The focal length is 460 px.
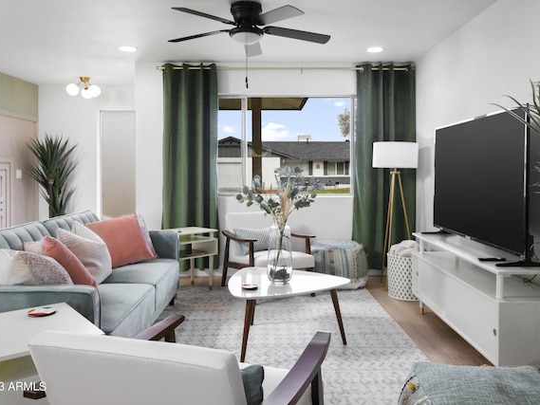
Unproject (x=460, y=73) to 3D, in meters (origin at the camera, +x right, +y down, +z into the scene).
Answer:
(1.73, -1.17, 4.12)

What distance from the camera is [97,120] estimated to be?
6664mm

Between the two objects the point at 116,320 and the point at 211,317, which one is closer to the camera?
the point at 116,320

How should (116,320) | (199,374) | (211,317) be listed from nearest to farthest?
(199,374) < (116,320) < (211,317)

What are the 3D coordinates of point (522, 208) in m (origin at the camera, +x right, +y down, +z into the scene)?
(1.51, 0.03, 2.71)

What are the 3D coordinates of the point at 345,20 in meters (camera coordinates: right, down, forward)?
(0.65, -1.56, 3.92)

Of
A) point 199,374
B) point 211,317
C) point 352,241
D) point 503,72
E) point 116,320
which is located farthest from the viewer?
point 352,241

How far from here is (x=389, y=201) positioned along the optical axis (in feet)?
17.4

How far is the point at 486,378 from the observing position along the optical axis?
167cm

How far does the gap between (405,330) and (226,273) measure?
2.11 m

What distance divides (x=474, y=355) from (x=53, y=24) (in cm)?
426

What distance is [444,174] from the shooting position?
3.95 m

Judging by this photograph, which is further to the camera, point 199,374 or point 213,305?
point 213,305

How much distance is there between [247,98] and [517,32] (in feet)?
10.4

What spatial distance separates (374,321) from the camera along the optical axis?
3.82 m

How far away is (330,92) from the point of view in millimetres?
5510

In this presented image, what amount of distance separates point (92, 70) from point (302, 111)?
8.70 ft

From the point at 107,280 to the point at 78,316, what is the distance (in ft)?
4.72

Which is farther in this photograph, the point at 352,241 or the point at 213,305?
the point at 352,241

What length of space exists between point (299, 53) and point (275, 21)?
1714 millimetres

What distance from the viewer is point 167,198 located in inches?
212

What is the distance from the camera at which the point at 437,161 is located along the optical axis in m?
4.15

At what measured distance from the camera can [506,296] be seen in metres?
2.66
